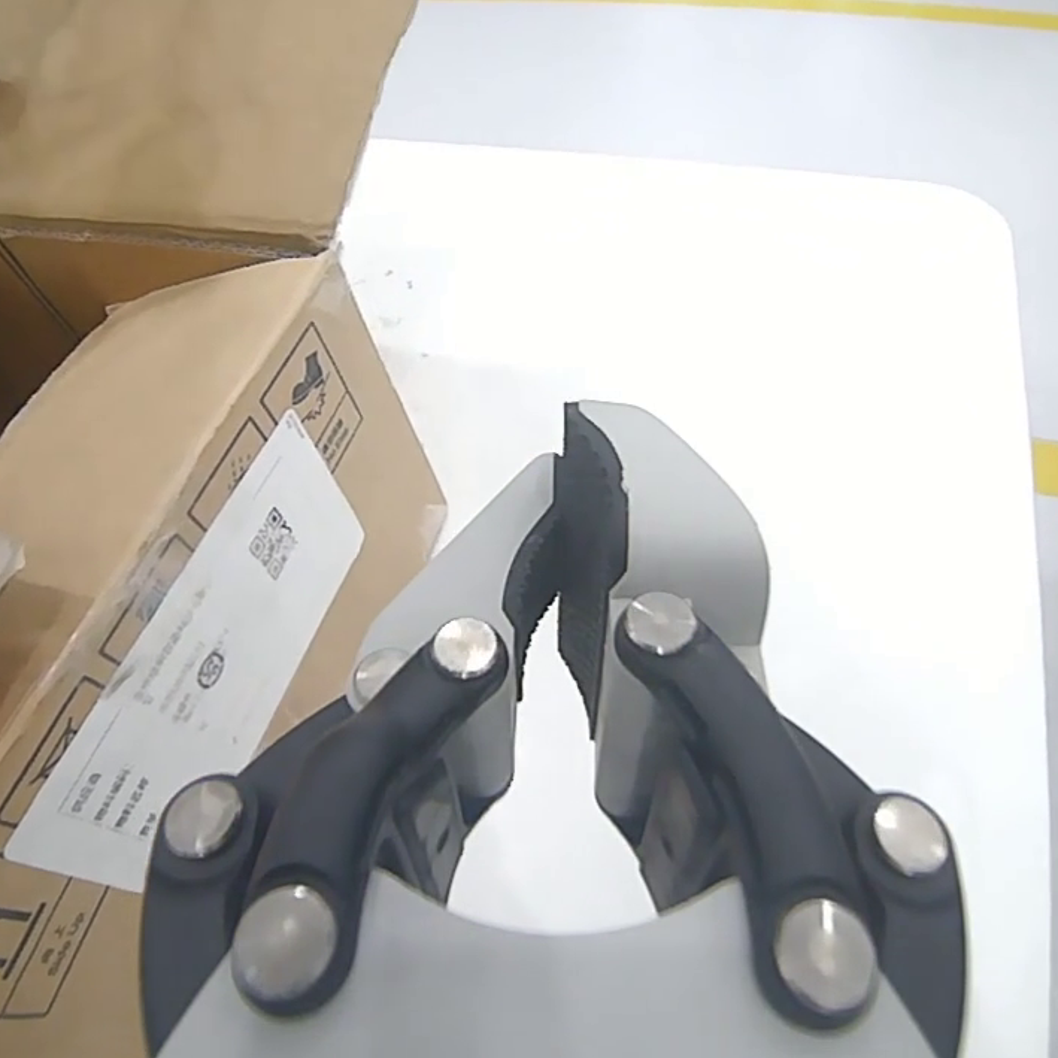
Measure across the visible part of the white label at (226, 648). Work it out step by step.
Actual size ~ 13.4 cm
Edges: (78, 878), (334, 482)
Apparent size = sqrt((334 - 78)**2 + (878 - 482)**2) = 472 px
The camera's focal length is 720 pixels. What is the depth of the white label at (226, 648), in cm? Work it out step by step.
Depth = focal length * actual size / apparent size = 720 * 13.4 / 472 = 20.4 cm
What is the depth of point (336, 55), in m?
0.252
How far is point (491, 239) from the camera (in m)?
0.481
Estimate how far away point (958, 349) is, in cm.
38.7
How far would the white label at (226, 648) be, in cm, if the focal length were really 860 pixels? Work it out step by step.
Depth = focal length * actual size / apparent size = 860 * 13.4 / 472 = 24.4 cm
